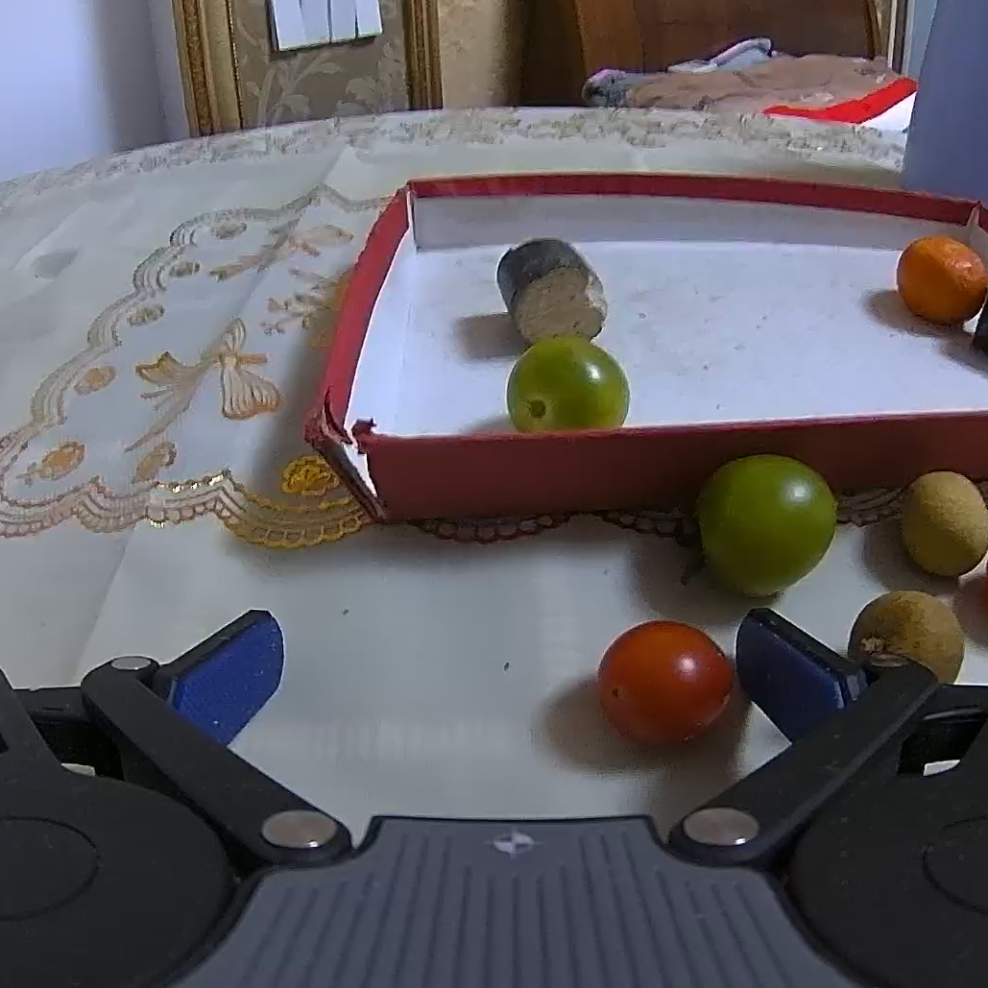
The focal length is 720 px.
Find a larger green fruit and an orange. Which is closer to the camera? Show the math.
Larger green fruit: at (766, 515), depth ≈ 15.4 cm
Orange: at (942, 280), depth ≈ 25.8 cm
Depths: 15.4 < 25.8
Closer: larger green fruit
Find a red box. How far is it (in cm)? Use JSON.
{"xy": [760, 327], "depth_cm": 26.9}
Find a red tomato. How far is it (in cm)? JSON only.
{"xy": [664, 679], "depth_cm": 12.9}
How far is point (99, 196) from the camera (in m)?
0.458
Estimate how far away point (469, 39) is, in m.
1.050
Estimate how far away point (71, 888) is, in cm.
4.4
